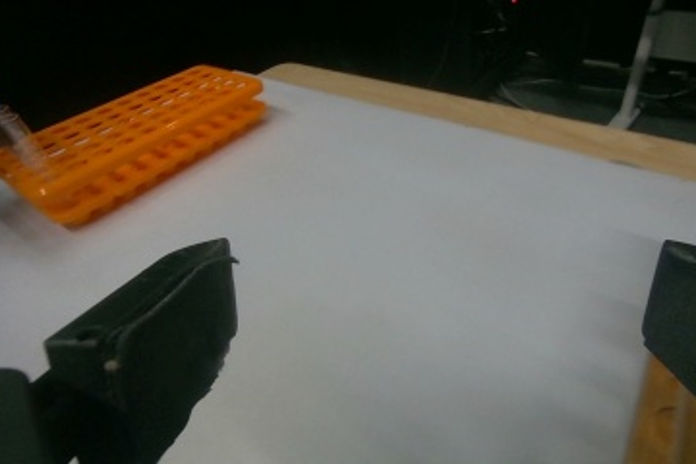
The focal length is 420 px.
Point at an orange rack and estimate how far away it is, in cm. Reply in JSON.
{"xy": [115, 149], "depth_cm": 37.7}
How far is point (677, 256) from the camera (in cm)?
7.5
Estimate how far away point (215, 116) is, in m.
0.433
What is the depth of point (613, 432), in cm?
20.3
